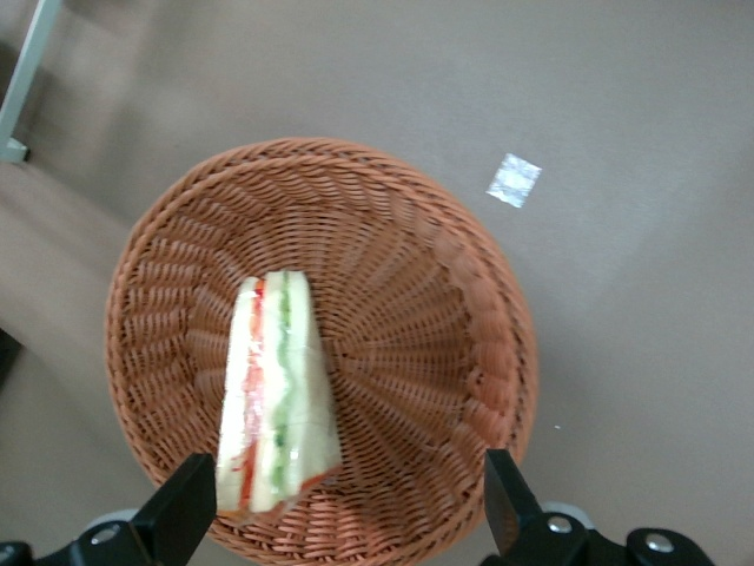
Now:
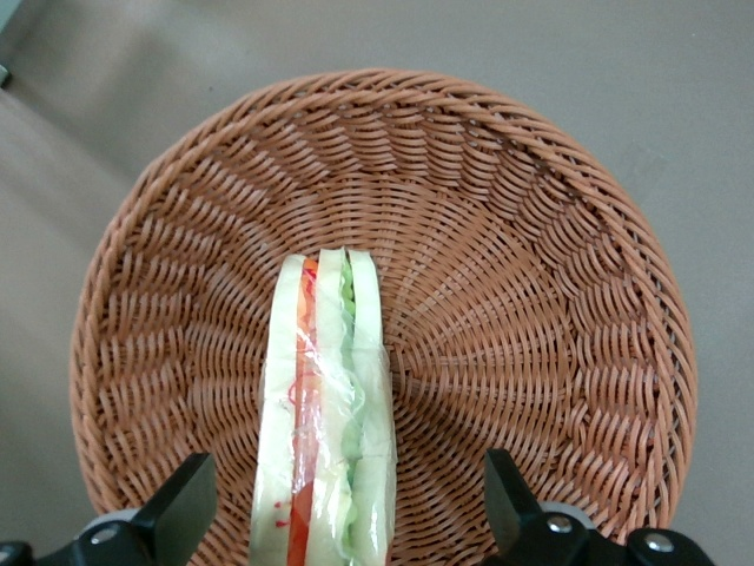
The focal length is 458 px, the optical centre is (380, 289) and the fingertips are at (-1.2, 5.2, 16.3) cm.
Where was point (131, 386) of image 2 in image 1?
[151, 380]
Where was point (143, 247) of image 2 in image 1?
[141, 283]
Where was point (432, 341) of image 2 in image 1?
[359, 331]
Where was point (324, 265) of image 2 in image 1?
[269, 286]
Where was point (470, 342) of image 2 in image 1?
[387, 330]
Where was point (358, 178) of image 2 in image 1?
[294, 210]
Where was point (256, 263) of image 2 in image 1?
[226, 282]
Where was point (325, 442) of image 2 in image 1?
[264, 417]
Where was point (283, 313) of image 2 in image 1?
[241, 325]
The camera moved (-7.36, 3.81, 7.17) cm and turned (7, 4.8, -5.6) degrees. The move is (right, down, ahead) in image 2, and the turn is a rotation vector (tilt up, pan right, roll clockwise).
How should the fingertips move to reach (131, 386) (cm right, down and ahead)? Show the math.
In image 1: (151, 380)
Lens distortion: small
Without the rotation = (151, 380) rotated by (-7, -4.8, 5.6) degrees = (81, 419)
Parallax in x = 81 - 131 = -50 px
Pixels from centre = 81 - 380 = -299 px
Depth = (focal length * move right - pixels from centre * move ahead) / parallax = (458 * (-7.36) - (-299) * 7.17) / (-50) = (-3370.88 - (-2143.83)) / (-50) = -1227.05 / (-50) = 24.5 cm
Right of the camera = (x - centre x) * depth / focal length = (131 - 380) * 24.5 / 458 = -13.3 cm
Down from the camera = (y - centre y) * depth / focal length = (386 - 289) * 24.5 / 458 = 5.2 cm
Offset = (right, down, depth) - fingertips = (-13.3, 5.2, 24.5) - (-1.2, 5.2, 16.3) = (-12.1, 0.0, 8.2) cm
Between the fingers? no
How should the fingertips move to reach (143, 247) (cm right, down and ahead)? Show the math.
In image 1: (141, 283)
Lens distortion: small
Without the rotation = (141, 283) rotated by (-7, -4.8, 5.6) degrees = (88, 314)
Parallax in y = 314 - 247 = 67 px
Pixels from centre = 314 - 289 = 25 px
Depth = (focal length * move down - pixels from centre * move ahead) / parallax = (458 * 3.81 - 25 * 7.17) / 67 = (1744.98 - 179.25) / 67 = 1565.73 / 67 = 23.4 cm
Right of the camera ~ -12.3 cm
Down from the camera ~ -2.2 cm
Offset = (right, down, depth) - fingertips = (-12.3, -2.2, 23.4) - (-1.2, 5.2, 16.3) = (-11.1, -7.4, 7.1) cm
Between the fingers? no
